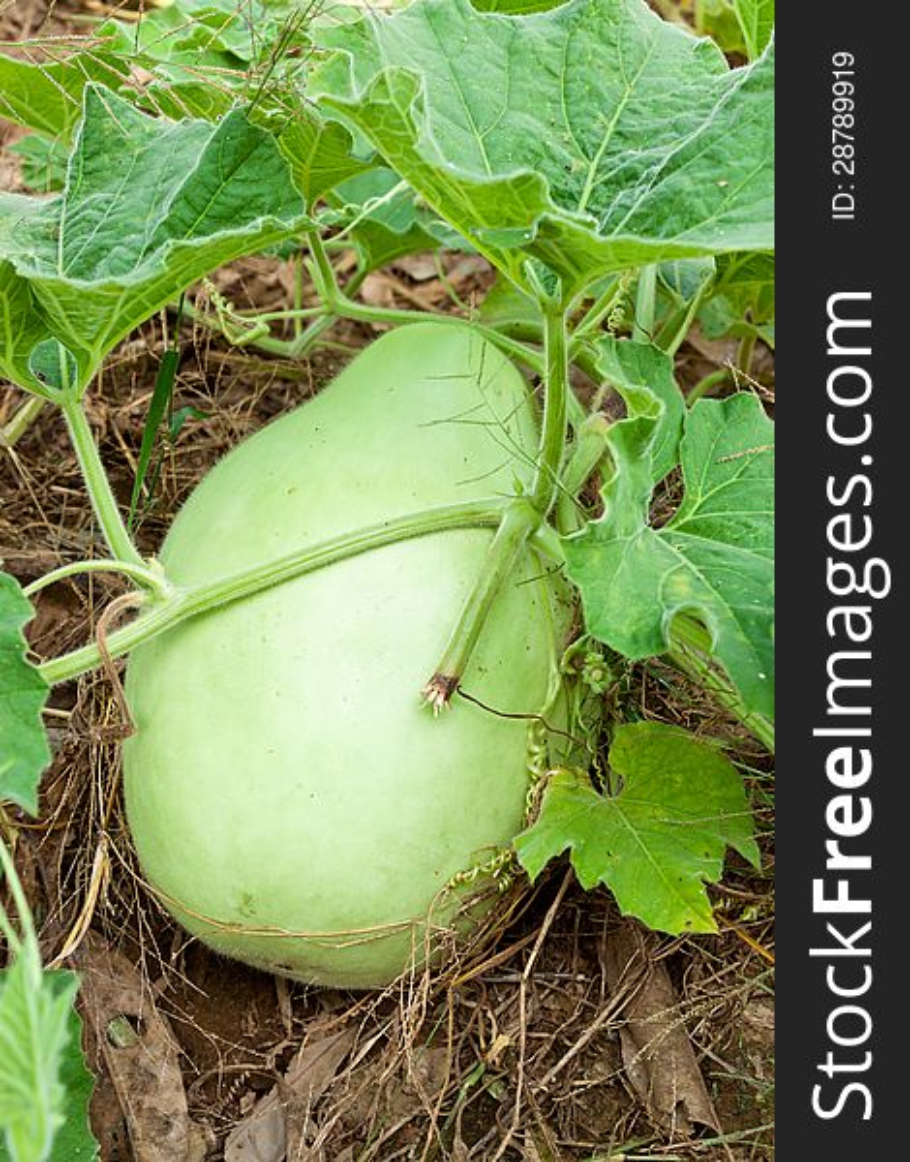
[INFO] Euclidean distance the green calabash gourd at (339, 672) to the vine stem at (272, 580): 2 in
[INFO] Euclidean distance the lobed leaf at (688, 545) to the dead dry leaf at (657, 1035): 9 in
[INFO] the green calabash gourd at (339, 672) breadth: 7 in
[INFO] distance camera to the lobed leaf at (688, 545): 36 in
[INFO] the green calabash gourd at (339, 672) span: 11 in
